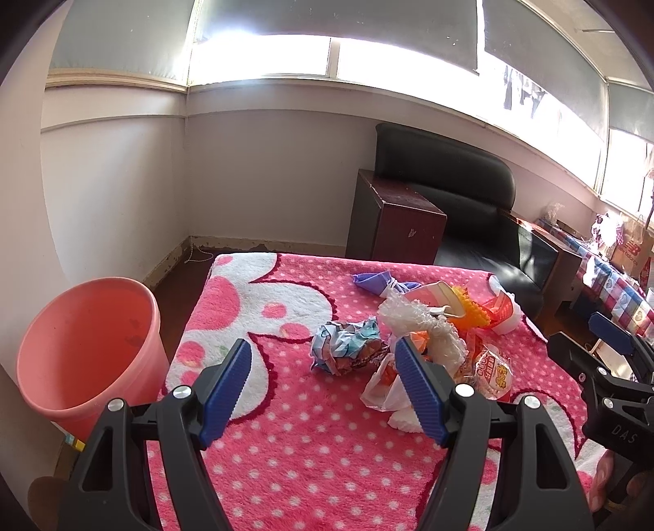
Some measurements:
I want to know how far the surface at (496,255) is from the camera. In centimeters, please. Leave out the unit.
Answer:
91.8
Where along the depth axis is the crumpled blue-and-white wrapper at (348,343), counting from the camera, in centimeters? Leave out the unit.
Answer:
21.9
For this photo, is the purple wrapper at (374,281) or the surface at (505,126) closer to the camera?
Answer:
purple wrapper at (374,281)
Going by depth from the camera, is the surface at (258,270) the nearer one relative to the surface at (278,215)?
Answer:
Yep.
